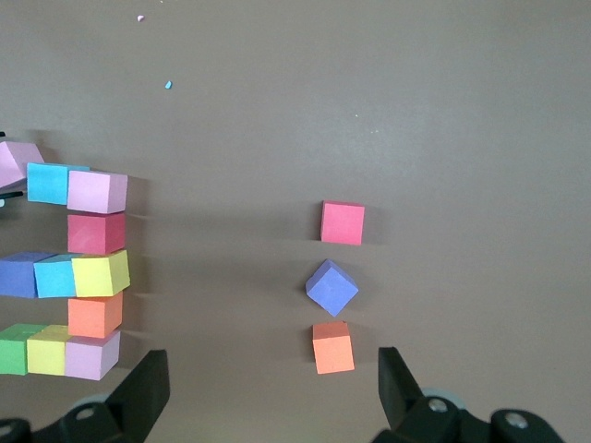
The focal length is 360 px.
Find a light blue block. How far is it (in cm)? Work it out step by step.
Location: (46, 177)
Opposite edges: (56, 203), (59, 164)
Size in pixels = sqrt((59 - 56)^2 + (203 - 164)^2) = 39 px
Actual size ≈ 5.9 cm
Distance = focal length * actual size / size in pixels = 360 * 5.9 / 39 = 54.5 cm
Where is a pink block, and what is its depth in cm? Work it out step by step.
Location: (342, 217)
Opposite edges: (322, 220), (362, 224)
Size in pixels = sqrt((362 - 322)^2 + (224 - 220)^2) = 40 px
Actual size ≈ 5.9 cm
Distance = focal length * actual size / size in pixels = 360 * 5.9 / 40 = 53.1 cm
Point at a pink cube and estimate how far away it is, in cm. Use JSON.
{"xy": [15, 154], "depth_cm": 54.1}
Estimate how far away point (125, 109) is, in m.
0.576
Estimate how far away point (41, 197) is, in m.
0.539
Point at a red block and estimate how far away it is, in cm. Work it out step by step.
Location: (97, 234)
Opposite edges: (96, 214), (97, 253)
Size in pixels = sqrt((97 - 96)^2 + (253 - 214)^2) = 39 px
Actual size ≈ 6.1 cm
Distance = focal length * actual size / size in pixels = 360 * 6.1 / 39 = 56.3 cm
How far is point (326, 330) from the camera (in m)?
0.595
